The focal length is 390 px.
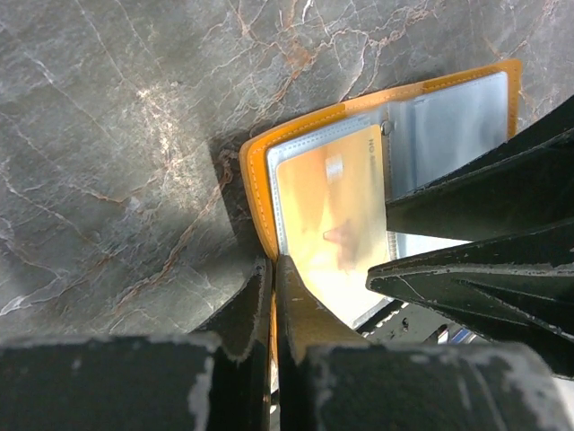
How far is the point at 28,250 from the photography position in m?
0.107

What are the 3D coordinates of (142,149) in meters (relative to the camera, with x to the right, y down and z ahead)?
(-0.045, -0.020, 0.118)

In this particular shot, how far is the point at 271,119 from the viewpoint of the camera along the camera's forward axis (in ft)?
0.466

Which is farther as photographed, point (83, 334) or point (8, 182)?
point (83, 334)

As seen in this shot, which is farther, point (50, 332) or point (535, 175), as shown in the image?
point (535, 175)

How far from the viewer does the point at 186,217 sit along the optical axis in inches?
5.20

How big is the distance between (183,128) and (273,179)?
34 millimetres

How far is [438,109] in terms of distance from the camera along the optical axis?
179mm

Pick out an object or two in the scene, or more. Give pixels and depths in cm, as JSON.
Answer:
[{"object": "open card holder", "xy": [439, 127], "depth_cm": 18.2}]

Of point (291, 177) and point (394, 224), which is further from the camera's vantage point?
point (394, 224)

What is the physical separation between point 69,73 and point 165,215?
0.049 m

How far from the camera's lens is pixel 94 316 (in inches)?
4.81

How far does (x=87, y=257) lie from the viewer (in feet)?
0.383

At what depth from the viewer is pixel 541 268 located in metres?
0.112

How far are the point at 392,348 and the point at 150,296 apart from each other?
11.4 cm

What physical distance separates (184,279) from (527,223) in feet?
0.448

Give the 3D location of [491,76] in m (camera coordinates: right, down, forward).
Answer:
(0.103, -0.070, 0.196)

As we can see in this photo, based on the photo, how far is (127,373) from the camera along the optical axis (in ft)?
0.103
